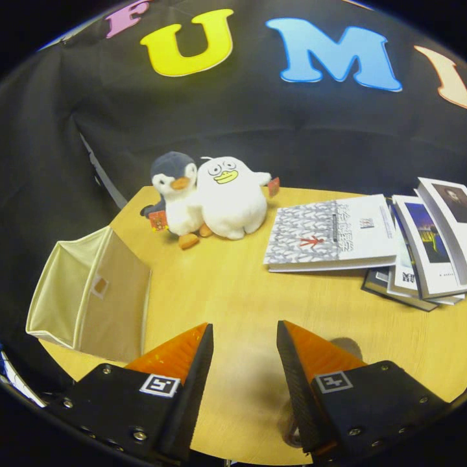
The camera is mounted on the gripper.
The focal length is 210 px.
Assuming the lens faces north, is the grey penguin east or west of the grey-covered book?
west
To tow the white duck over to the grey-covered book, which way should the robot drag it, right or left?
right
